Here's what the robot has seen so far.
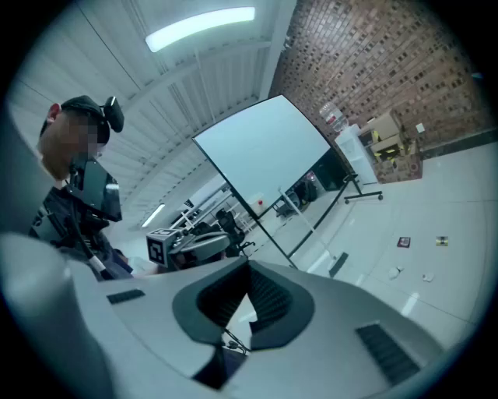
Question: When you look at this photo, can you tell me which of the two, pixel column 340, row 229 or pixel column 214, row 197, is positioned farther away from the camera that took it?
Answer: pixel column 214, row 197

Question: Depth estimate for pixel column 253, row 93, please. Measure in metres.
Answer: 2.43 m

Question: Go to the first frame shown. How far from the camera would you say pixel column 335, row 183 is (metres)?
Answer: 1.84 m

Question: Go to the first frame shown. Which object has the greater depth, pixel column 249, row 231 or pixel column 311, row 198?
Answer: pixel column 249, row 231

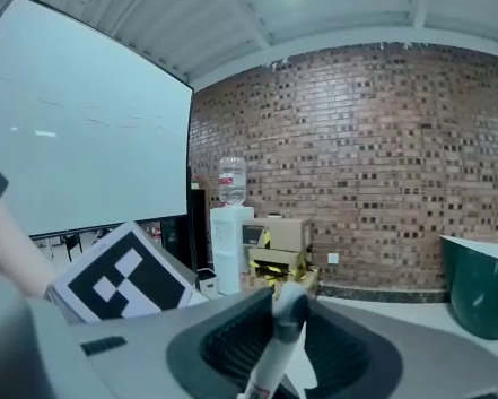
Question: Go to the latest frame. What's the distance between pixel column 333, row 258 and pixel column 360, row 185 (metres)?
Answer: 0.68 m

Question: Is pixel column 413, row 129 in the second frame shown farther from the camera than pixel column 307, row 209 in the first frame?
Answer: no

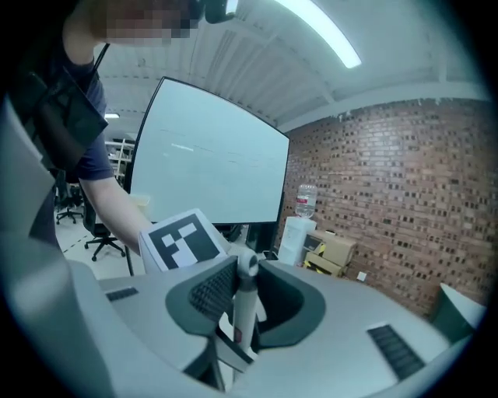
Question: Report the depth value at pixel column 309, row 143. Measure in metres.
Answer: 1.75 m

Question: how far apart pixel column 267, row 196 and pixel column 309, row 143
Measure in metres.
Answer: 1.44 m

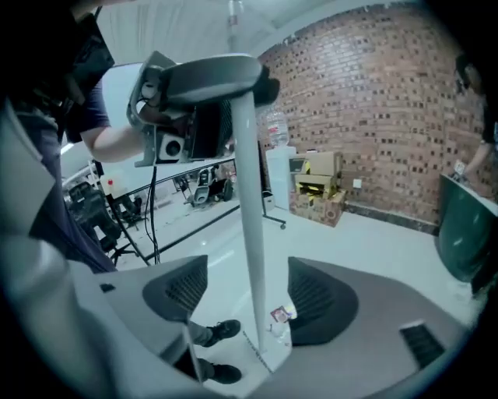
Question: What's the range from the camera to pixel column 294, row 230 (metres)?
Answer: 1.20 m

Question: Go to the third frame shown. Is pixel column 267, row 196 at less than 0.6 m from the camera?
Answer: no

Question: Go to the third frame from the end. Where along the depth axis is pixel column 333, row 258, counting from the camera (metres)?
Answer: 1.32 m

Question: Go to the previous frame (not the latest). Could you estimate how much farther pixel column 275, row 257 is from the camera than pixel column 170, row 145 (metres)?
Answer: 1.01 m

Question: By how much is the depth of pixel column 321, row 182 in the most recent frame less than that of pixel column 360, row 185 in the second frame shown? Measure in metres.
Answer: 0.16 m

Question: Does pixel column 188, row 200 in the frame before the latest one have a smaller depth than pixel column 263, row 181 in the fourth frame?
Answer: yes

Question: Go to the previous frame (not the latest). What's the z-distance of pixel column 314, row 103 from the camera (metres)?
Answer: 1.65 m

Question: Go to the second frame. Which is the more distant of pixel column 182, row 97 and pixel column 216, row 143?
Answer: pixel column 216, row 143

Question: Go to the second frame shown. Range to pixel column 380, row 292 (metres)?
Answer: 1.07 m

